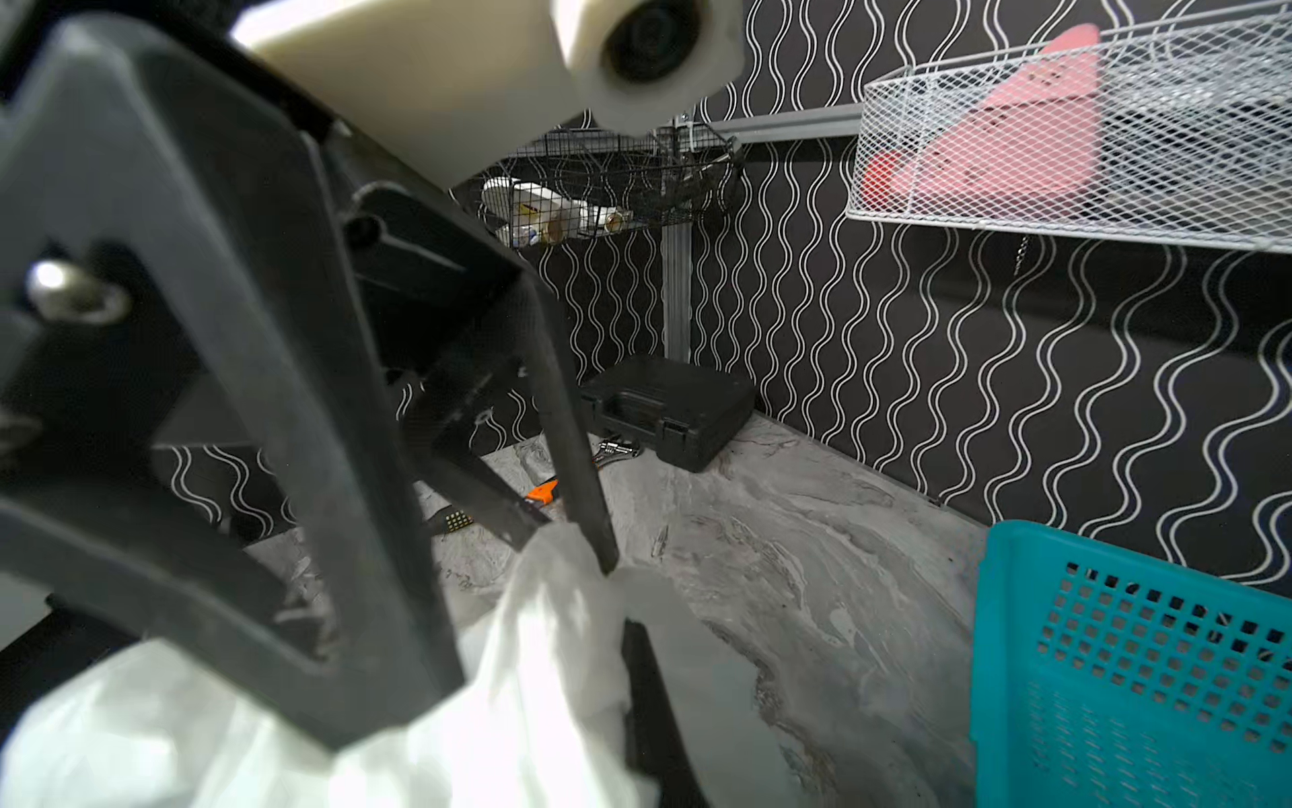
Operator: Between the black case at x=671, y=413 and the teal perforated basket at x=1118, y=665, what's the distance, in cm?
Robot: 46.4
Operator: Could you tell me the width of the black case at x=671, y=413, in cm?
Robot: 24.8
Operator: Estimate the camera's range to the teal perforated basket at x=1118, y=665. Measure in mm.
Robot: 345
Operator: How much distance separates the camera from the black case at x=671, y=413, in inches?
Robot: 25.3
